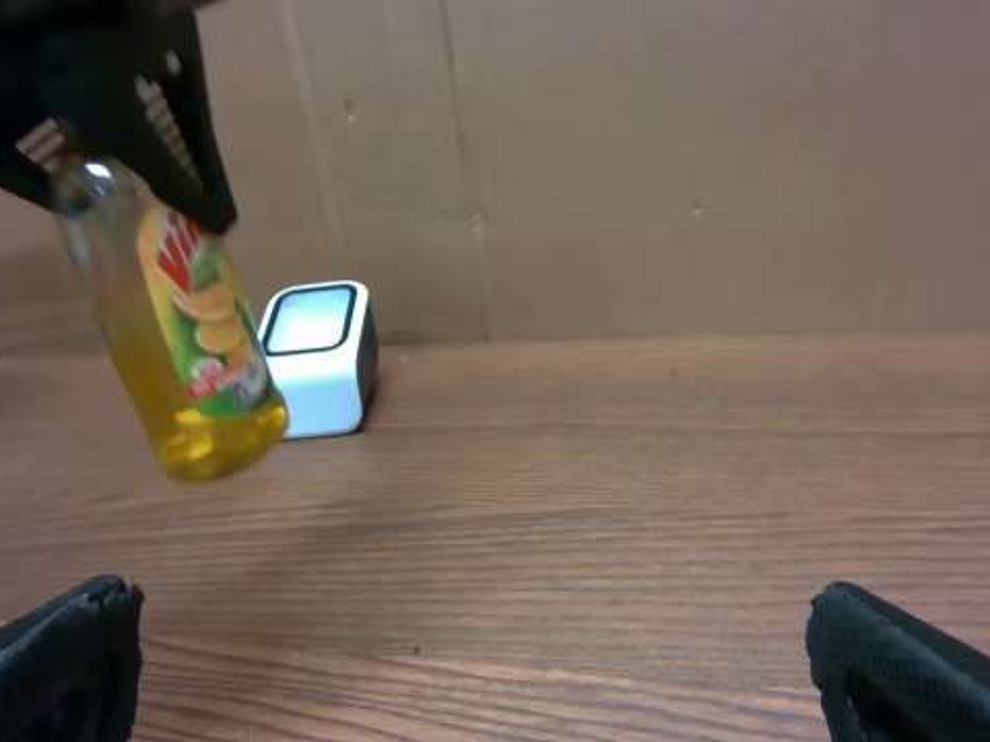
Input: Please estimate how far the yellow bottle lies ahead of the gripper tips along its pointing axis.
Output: 16 centimeters.
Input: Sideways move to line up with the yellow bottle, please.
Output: Left: 12 centimeters.
